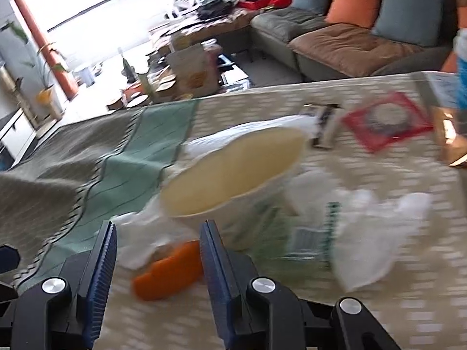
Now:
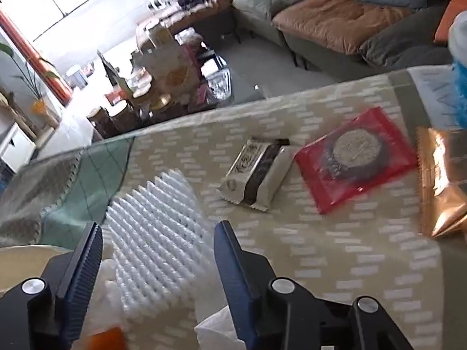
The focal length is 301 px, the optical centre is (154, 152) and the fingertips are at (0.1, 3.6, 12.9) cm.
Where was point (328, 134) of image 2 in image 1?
[368, 105]
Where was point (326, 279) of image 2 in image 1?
[383, 189]
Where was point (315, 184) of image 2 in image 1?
[362, 134]
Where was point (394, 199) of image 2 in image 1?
[419, 146]
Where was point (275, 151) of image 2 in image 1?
[331, 111]
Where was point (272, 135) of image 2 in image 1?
[326, 102]
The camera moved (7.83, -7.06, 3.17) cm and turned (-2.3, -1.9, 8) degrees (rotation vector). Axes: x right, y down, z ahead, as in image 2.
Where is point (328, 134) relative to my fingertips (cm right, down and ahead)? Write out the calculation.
Same point in image 1: (368, 105)
Lens distortion: too large to triangulate
Depth ≈ 19.4 cm
Right of the camera ≈ 12.8 cm
Down from the camera ≈ -1.3 cm
Offset = (right, down, depth) − fingertips = (12.8, -1.3, 19.4) − (0.1, 3.6, 12.9) = (12.7, -4.9, 6.5) cm
Between the fingers? no
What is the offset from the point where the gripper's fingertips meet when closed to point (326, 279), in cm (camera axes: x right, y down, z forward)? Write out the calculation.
Same point in image 1: (383, 189)
Lens distortion: too large to triangulate
Depth ≈ 13.0 cm
Right of the camera ≈ 9.1 cm
Down from the camera ≈ 6.8 cm
Offset = (right, down, depth) − fingertips = (9.1, 6.8, 13.0) − (0.1, 3.6, 12.9) = (9.0, 3.2, 0.1) cm
Between the fingers? no
